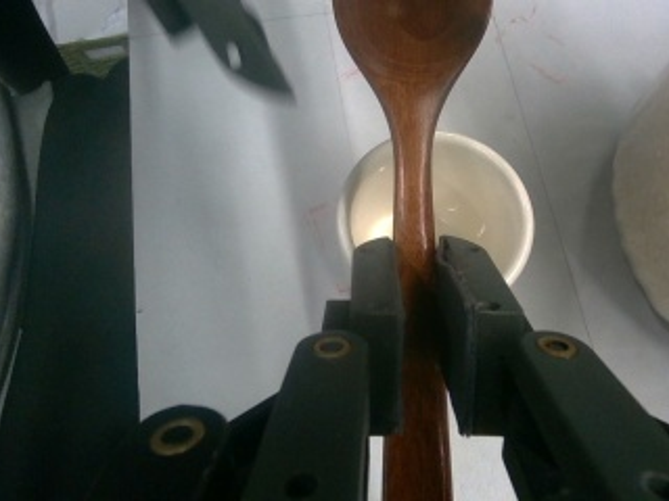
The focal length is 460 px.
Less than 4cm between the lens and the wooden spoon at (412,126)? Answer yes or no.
No
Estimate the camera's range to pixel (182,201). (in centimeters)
~22.4cm
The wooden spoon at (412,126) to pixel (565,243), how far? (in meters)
~0.143m
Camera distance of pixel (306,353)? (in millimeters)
~68mm
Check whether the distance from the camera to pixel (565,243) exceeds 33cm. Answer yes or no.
No
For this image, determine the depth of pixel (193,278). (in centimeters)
~21.3cm
